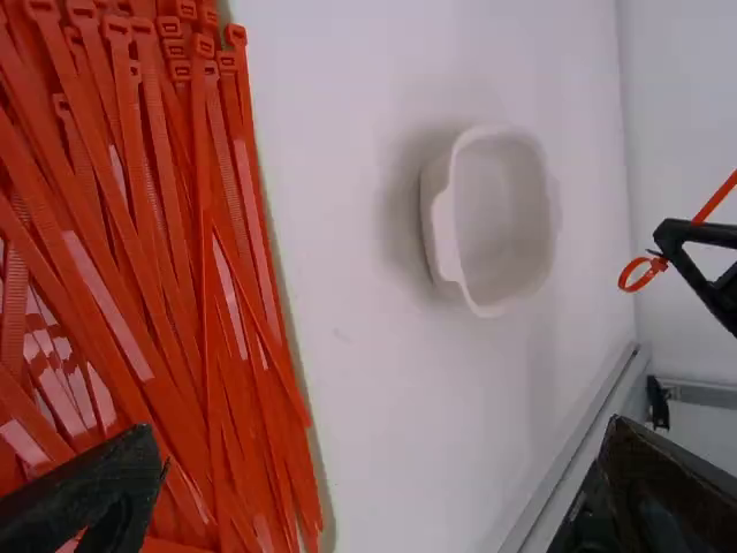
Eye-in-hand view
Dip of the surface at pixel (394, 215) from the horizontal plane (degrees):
0
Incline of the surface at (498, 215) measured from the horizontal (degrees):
3
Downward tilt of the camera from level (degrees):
42
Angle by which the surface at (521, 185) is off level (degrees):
73
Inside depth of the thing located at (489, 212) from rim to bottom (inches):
1.6
